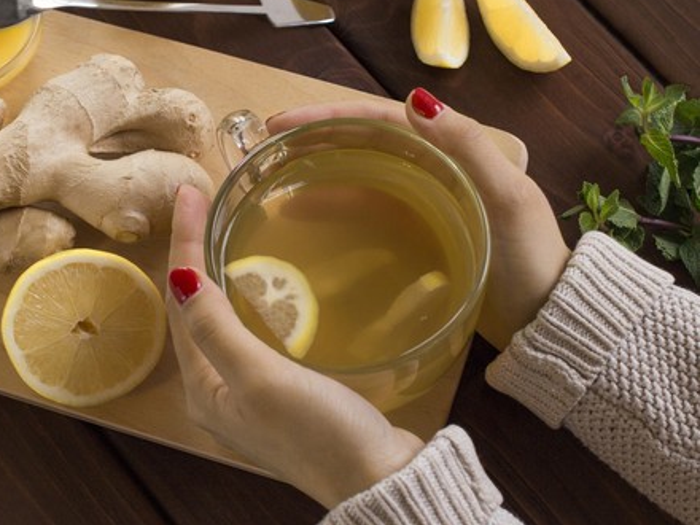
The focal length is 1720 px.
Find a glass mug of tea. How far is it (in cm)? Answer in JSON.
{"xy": [349, 248], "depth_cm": 61.0}
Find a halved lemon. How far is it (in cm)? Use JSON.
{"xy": [83, 326], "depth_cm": 64.9}
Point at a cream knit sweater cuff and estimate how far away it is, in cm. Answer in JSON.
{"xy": [576, 328], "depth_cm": 62.8}
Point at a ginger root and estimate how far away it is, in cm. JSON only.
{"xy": [80, 156], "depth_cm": 66.1}
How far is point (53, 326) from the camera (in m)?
0.646
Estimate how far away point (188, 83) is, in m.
0.688
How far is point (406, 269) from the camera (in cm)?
60.7
